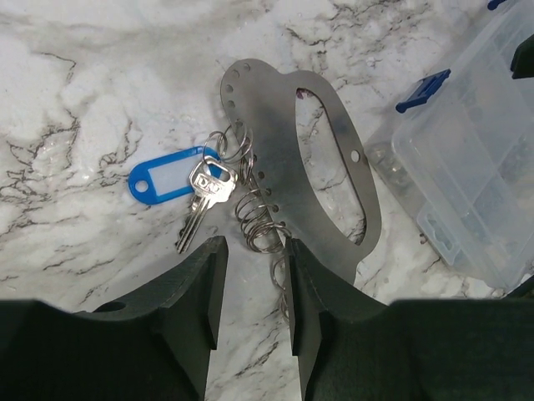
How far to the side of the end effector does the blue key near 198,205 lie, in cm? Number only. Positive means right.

-3.1

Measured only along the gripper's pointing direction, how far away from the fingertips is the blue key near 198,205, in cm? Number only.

3.2

